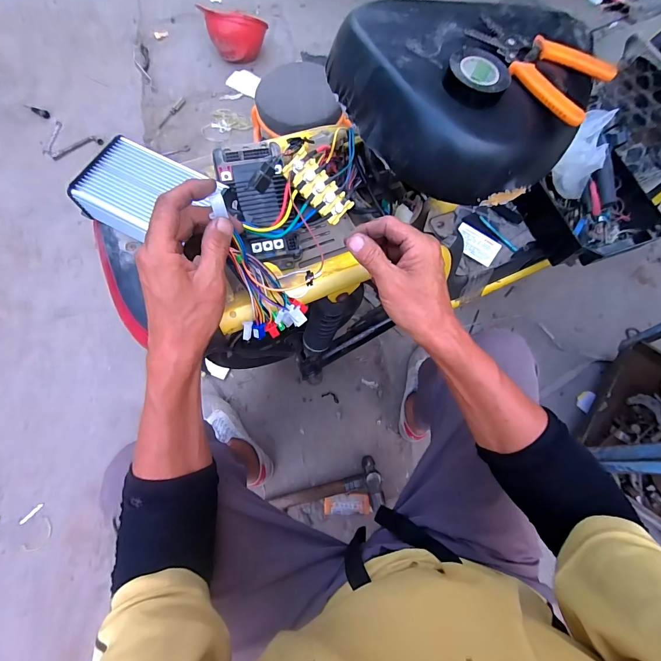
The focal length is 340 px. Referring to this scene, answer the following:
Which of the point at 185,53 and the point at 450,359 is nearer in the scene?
the point at 450,359

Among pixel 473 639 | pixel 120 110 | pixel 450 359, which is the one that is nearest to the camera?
pixel 473 639

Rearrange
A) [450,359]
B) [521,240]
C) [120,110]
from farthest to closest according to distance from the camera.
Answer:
[120,110] → [521,240] → [450,359]

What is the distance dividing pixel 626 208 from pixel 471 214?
307 millimetres

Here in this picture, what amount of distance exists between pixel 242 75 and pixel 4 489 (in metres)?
1.480

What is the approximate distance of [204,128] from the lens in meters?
1.244

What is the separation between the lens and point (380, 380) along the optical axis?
971 millimetres

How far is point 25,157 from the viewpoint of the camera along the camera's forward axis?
1.129 m

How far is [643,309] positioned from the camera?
103.9cm

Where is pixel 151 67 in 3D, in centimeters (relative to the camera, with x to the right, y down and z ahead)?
(-68.8, -101.0, 131.3)

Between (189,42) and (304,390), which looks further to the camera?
(189,42)

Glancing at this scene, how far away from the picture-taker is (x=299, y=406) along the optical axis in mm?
942

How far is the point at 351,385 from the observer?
3.169 feet

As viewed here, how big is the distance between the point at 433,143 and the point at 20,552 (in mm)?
1123

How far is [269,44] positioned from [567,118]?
148.8 centimetres

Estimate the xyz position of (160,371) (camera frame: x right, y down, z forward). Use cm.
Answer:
(-14.9, 3.6, 30.1)

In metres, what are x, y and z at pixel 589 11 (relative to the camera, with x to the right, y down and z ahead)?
(1.054, -1.297, 1.390)

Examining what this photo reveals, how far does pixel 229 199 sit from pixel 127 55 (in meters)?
1.444

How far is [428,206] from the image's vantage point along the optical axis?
1.663 ft

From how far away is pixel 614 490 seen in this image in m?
0.323

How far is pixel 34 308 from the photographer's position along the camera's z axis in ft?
3.190

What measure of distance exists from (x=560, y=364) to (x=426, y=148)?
878 millimetres
